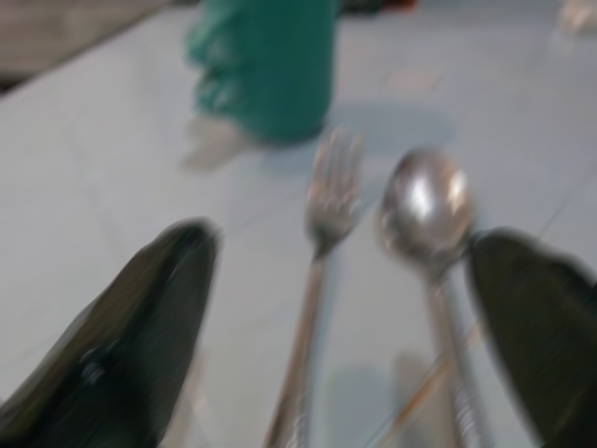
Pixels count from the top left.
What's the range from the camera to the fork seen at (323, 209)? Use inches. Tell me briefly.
Looks like 7.7 inches.
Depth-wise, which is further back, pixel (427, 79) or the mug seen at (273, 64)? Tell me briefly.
Pixel (427, 79) is the farther one.
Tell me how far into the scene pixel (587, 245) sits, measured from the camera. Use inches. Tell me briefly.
Approximately 6.7 inches.
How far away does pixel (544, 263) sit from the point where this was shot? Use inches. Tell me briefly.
Pixel (544, 263) sits about 2.9 inches away.
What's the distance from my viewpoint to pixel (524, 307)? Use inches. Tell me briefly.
I'd estimate 3.0 inches.
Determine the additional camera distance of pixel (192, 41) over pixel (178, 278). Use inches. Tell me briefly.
About 4.6 inches.
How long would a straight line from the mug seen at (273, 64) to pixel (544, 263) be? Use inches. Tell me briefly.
Around 7.0 inches.
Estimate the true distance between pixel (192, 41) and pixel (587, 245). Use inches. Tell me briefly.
It comes to 8.3 inches.
